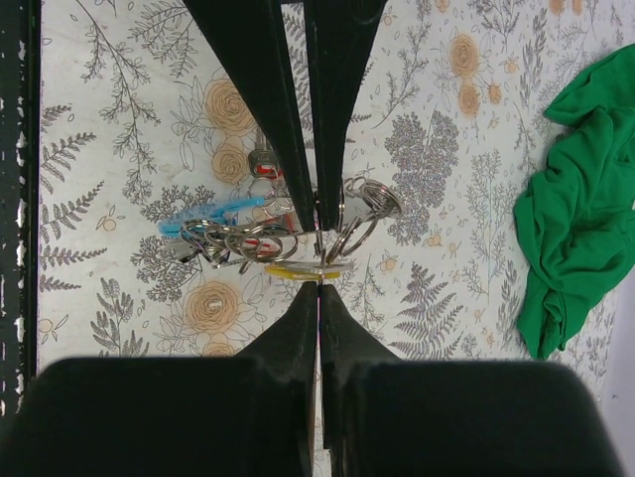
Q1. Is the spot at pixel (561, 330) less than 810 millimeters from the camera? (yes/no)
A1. yes

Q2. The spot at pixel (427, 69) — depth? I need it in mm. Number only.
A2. 351

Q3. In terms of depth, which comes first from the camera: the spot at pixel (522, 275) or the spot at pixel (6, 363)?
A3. spot at pixel (6, 363)

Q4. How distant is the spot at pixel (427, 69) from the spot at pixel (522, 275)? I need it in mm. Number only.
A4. 261

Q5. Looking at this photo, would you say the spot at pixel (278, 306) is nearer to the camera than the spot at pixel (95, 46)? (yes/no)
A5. no

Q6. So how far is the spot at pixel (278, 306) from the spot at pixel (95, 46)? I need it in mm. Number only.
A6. 213

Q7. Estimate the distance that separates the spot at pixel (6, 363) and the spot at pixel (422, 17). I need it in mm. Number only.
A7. 404

